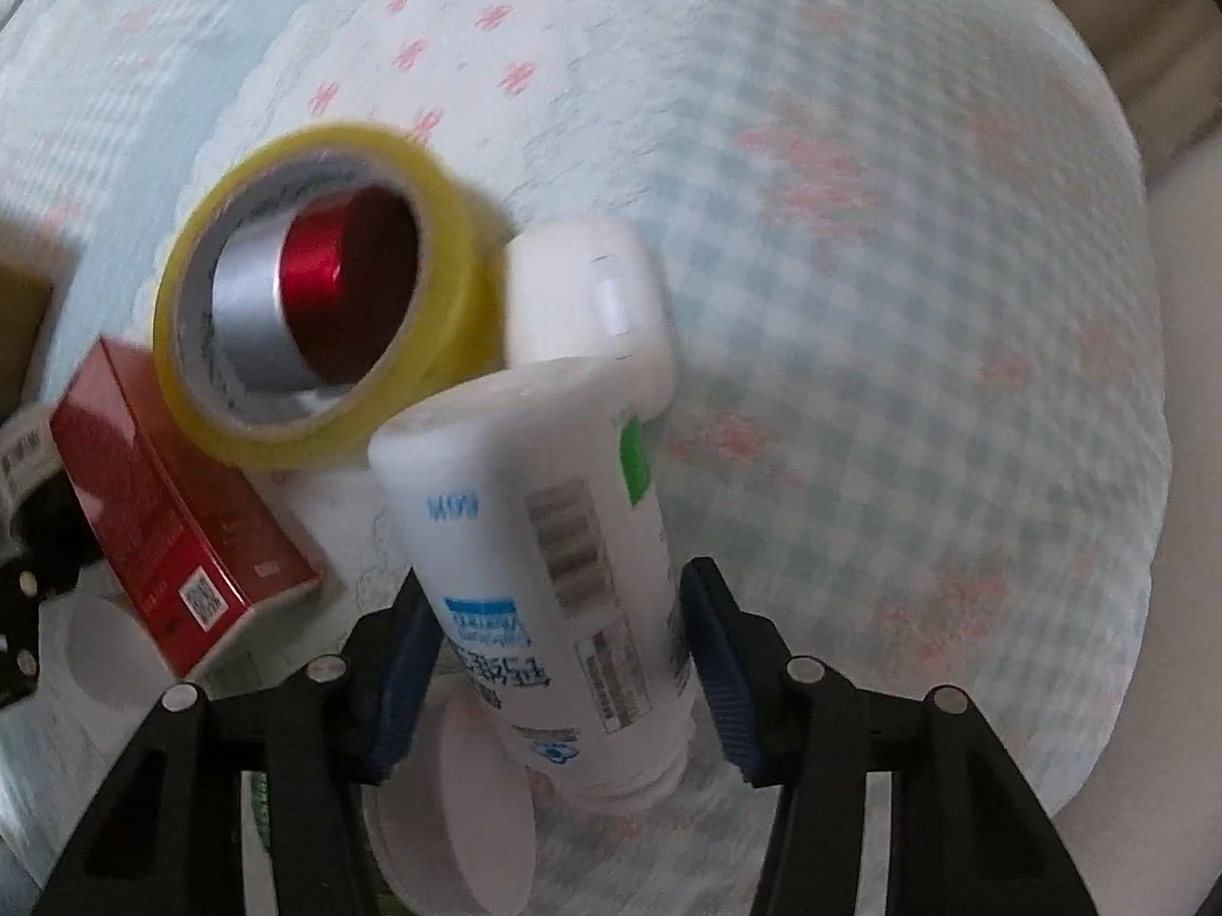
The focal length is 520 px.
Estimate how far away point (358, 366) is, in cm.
11.0
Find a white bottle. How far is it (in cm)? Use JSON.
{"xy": [516, 480], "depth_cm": 7.2}
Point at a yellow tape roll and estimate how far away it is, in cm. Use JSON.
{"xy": [445, 343], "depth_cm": 10.7}
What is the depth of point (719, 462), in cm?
13.2
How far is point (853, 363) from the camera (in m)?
0.13
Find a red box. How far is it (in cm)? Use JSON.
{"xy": [186, 533], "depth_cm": 10.2}
